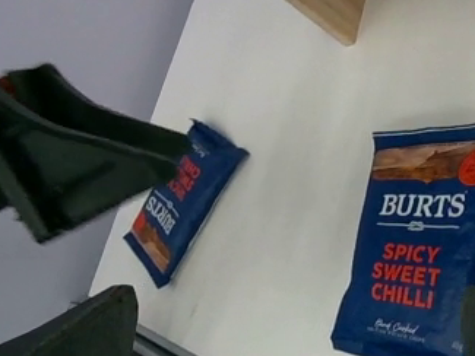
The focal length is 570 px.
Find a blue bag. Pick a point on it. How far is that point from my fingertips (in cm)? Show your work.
Where the fingertips would meet: pixel (295, 293), depth ≈ 14.9 cm
Blue bag: pixel (174, 212), depth ≈ 71.7 cm
Forward = object depth - fingertip depth = 71.7 - 14.9 = 56.8 cm
Right of the fingertips ≈ -15.8 cm
Down from the fingertips ≈ -2.8 cm
Distance = √(forward² + right² + down²) = √(56.8² + (-15.8)² + (-2.8)²) = 59.0 cm
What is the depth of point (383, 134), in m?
0.511
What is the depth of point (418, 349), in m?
0.417
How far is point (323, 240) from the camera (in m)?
0.549
